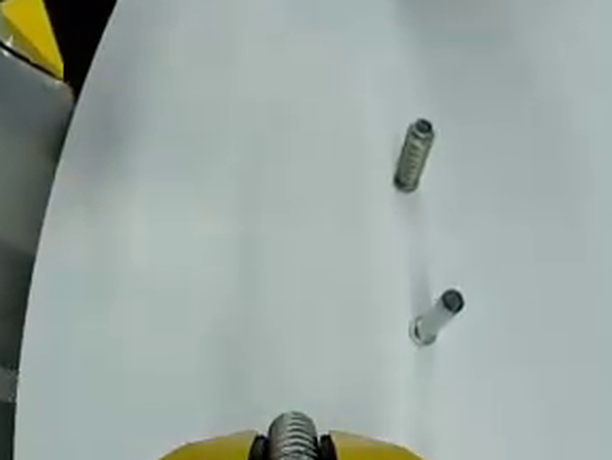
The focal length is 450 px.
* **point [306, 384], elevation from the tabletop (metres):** 0.00
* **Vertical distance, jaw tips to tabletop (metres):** 0.11
